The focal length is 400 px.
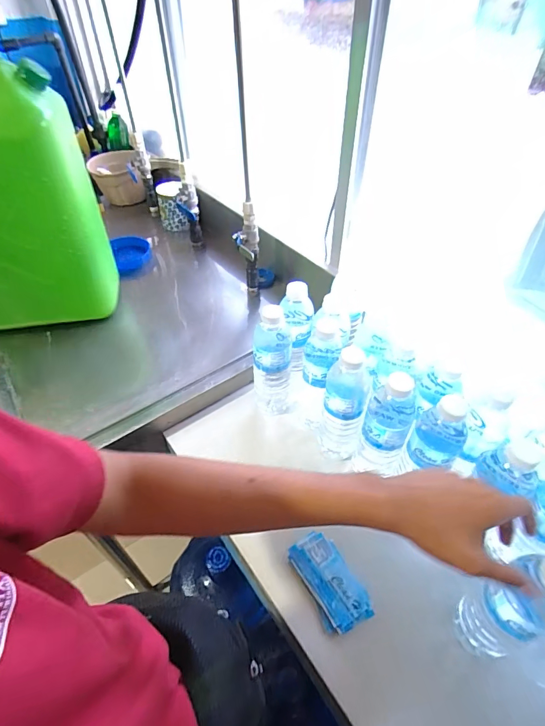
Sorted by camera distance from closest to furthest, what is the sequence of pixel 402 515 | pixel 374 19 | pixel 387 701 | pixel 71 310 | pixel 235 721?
pixel 402 515
pixel 235 721
pixel 387 701
pixel 374 19
pixel 71 310

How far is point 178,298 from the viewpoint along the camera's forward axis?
0.89 metres

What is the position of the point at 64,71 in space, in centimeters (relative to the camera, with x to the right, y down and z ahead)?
(-63.9, -89.4, 122.3)

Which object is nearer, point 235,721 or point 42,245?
point 235,721

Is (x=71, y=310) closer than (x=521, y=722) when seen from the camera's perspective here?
No

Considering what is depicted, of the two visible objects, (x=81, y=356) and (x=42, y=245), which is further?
(x=81, y=356)

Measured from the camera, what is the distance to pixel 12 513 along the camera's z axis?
25.1cm

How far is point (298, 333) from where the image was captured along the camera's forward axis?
0.63 meters

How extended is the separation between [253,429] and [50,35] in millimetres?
1273

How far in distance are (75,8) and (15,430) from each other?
1.80 meters

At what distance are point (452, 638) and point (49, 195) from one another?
81.4 centimetres

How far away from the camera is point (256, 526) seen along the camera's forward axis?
352 millimetres

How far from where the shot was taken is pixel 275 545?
528 mm

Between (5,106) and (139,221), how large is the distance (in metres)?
0.61

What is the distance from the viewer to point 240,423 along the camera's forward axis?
2.281 ft

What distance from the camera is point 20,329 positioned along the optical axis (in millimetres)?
786

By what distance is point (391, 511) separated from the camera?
32.3cm

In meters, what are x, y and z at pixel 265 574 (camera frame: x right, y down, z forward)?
(-0.009, 0.272, 0.510)

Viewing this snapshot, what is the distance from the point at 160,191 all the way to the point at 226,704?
1.02 meters

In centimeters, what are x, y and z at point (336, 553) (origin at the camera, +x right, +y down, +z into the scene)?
(8.5, 25.1, 52.5)

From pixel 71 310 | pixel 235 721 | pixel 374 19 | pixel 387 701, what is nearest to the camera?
pixel 235 721

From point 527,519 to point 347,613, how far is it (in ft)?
0.79

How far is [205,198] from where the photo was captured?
97.9 centimetres
